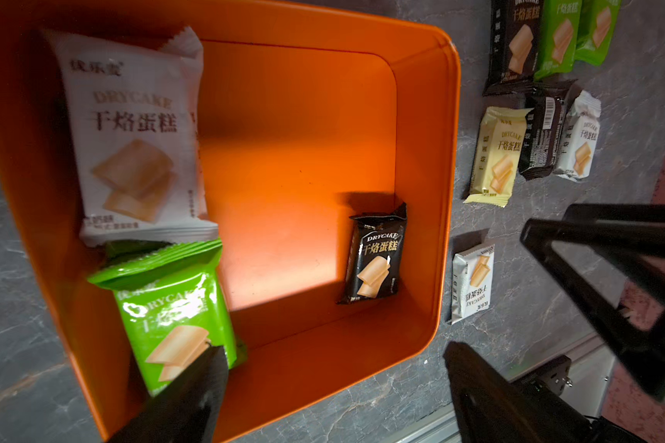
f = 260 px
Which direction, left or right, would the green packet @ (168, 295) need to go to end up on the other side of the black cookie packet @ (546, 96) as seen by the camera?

right

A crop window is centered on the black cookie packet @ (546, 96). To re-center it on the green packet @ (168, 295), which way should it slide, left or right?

left

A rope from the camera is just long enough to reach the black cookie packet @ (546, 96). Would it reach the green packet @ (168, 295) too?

yes

